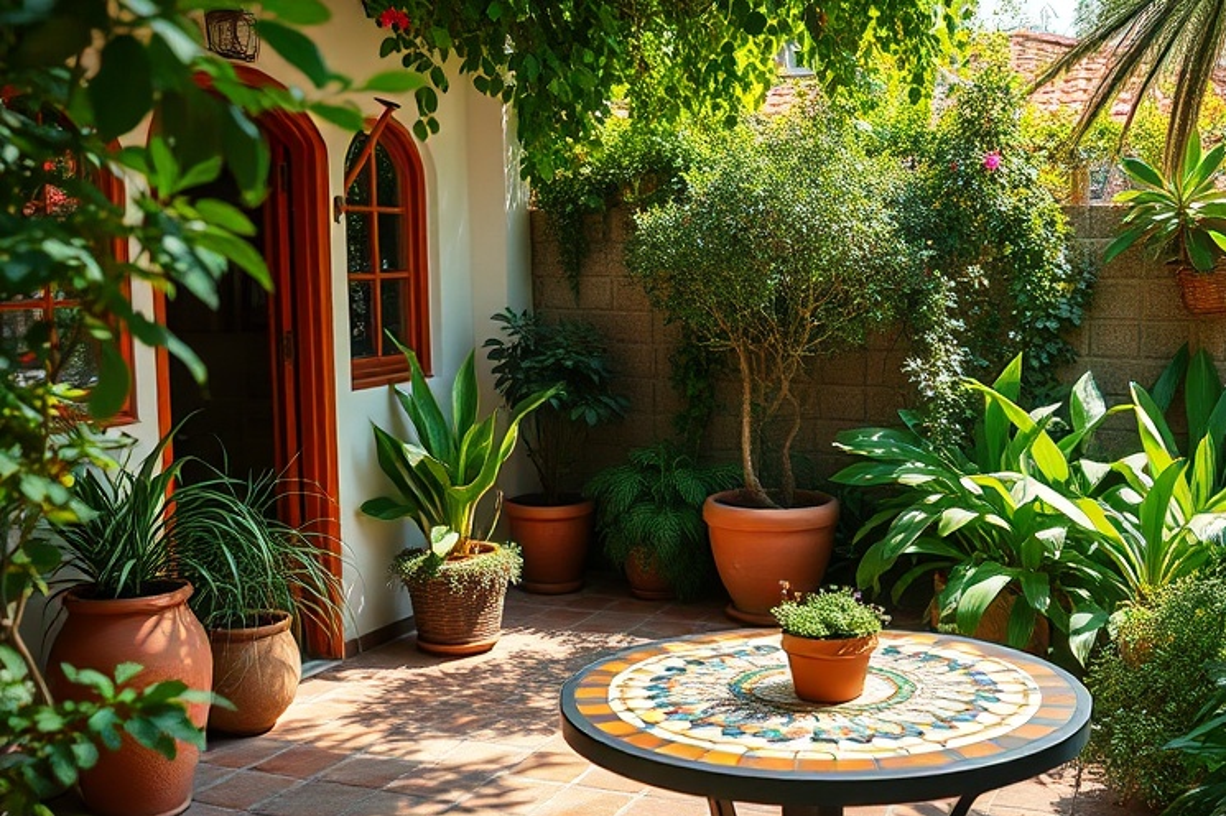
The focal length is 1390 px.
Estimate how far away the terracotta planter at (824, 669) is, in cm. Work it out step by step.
Edges: (780, 644), (879, 644)
Physical size ≈ 20.7 cm
Size in pixels = 879 − 780 = 99 px
Depth = focal length × physical size ÷ size in pixels = 1390 × 20.7 ÷ 99 = 290.6 cm
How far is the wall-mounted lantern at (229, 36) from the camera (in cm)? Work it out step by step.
Edges: (206, 40), (260, 41)
Physical size ≈ 19.5 cm
Size in pixels = √((260 − 206)² + (41 − 40)²) = 54 px
Depth = focal length × physical size ÷ size in pixels = 1390 × 19.5 ÷ 54 = 501.9 cm
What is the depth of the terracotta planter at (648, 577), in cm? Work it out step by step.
Edges: (636, 547), (665, 600)
Physical size ≈ 29.4 cm
Size in pixels = √((665 − 636)² + (600 − 547)²) = 60 px
Depth = focal length × physical size ÷ size in pixels = 1390 × 29.4 ÷ 60 = 681.1 cm
